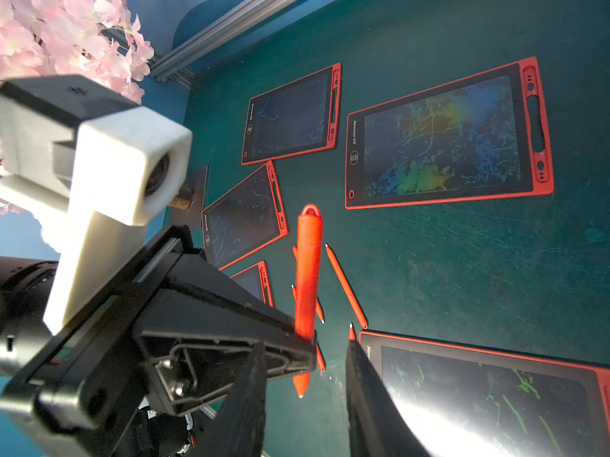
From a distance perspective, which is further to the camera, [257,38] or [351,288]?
[257,38]

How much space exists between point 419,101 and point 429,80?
0.098 ft

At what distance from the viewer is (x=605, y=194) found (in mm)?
233

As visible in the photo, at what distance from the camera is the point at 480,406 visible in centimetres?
26.3

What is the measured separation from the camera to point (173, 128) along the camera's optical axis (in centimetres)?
9.2

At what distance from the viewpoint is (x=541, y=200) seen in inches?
10.13

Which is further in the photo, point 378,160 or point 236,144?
point 236,144

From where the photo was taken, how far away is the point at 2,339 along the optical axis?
0.13 m

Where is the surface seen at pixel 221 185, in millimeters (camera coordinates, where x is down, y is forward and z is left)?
(-91, 562, 186)

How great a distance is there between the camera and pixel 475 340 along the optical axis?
0.897 ft

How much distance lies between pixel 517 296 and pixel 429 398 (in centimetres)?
13.5

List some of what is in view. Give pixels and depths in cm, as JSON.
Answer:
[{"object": "stylus", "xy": [306, 277], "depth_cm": 11.3}]

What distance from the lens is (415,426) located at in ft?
0.96

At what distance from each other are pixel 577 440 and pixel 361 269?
0.23 metres

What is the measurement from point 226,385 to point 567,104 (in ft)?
1.23

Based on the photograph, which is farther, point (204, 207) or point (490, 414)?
point (204, 207)

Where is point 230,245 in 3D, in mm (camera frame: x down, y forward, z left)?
(28, 510, 148)

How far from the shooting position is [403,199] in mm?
333
